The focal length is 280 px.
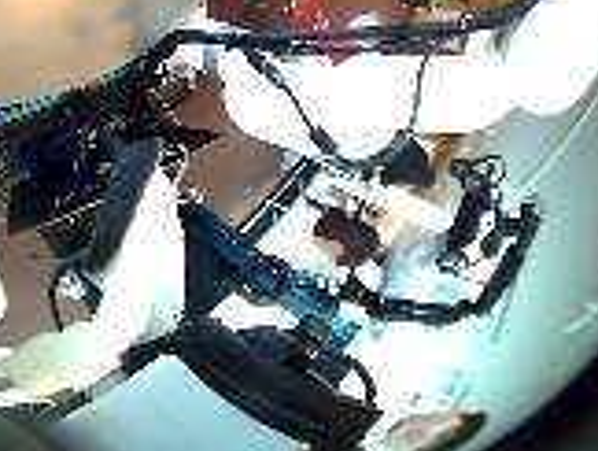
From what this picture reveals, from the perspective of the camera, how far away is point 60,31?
0.650 ft

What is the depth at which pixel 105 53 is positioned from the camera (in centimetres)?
26.7

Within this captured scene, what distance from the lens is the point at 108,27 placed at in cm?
24.2

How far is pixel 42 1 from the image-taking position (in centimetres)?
15.4

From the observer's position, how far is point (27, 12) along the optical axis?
15.2 cm

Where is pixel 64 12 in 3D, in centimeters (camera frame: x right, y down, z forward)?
(-26.9, -19.5, 18.4)

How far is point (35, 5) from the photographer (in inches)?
5.95

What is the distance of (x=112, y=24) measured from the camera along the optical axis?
242 mm

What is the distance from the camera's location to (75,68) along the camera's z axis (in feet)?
0.82

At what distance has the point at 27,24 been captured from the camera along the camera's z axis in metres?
0.16
